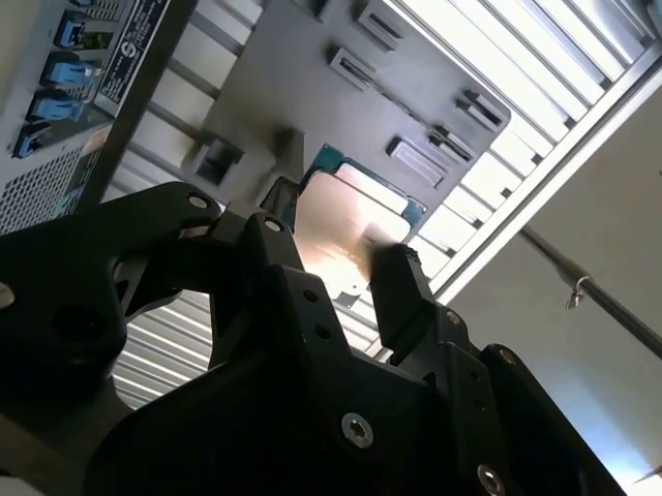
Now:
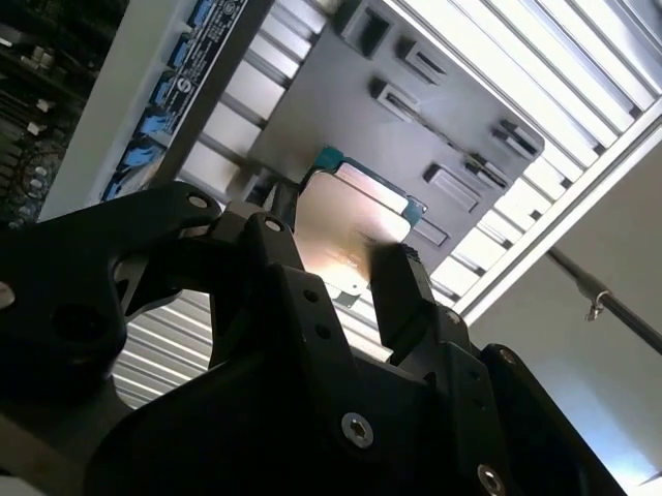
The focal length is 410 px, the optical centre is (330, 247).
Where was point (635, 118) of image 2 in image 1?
[606, 89]
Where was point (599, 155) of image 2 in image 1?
[569, 129]
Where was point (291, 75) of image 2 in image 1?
[242, 42]
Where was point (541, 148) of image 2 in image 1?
[507, 119]
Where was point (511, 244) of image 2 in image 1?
[481, 223]
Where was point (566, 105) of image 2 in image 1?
[533, 75]
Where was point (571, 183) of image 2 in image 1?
[541, 158]
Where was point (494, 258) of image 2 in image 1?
[465, 239]
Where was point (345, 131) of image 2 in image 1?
[302, 101]
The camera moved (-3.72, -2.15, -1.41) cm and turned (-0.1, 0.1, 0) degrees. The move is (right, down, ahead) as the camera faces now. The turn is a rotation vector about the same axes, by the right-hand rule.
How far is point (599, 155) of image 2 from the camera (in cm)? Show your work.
Match in image 1: (569, 129)
Lens distortion: small
Without the rotation = (569, 129) rotated by (0.1, -0.1, 0) degrees = (568, 128)
Parallax in x = 568 - 599 = -31 px
Pixels from centre = 568 - 330 = 238 px
Depth = (focal length · move right - pixels from centre · move ahead) / parallax = (410 · (-3.72) - 238 · (-1.41)) / (-31) = (-1525.2 - (-335.58)) / (-31) = -1189.62 / (-31) = 38.4 cm
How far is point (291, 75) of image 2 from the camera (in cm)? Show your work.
Match in image 1: (242, 42)
Lens distortion: small
Without the rotation = (242, 42) rotated by (0.1, -0.1, 0) degrees = (241, 41)
Parallax in x = 241 - 291 = -50 px
Pixels from centre = 241 - 330 = -89 px
Depth = (focal length · move right - pixels from centre · move ahead) / parallax = (410 · (-3.72) - (-89) · (-1.41)) / (-50) = (-1525.2 - 125.49) / (-50) = -1650.69 / (-50) = 33.0 cm
